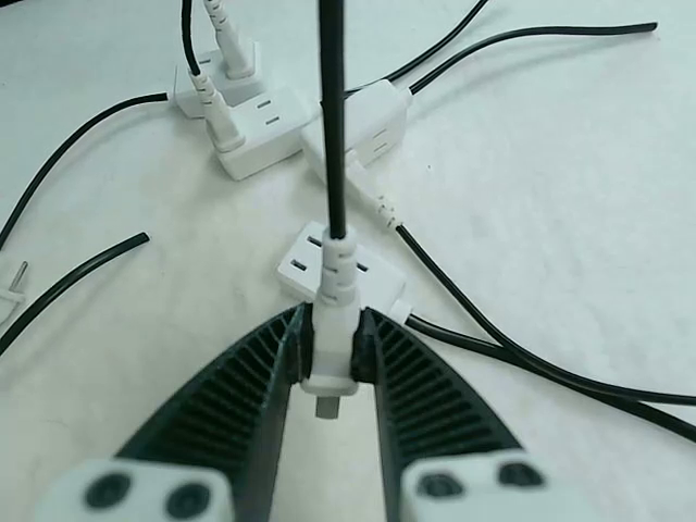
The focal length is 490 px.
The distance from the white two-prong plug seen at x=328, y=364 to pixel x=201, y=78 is 137 millimeters.
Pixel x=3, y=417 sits 215 millimeters from the camera.
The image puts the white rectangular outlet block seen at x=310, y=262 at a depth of 194 millimeters.
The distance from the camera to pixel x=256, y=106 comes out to 235 millimeters.
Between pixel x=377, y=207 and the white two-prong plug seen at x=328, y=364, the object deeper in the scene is pixel x=377, y=207.
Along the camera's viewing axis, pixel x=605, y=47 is 240 millimeters out.
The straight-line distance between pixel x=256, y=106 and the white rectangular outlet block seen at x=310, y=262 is 91 millimeters.
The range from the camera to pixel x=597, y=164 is 215 millimeters.
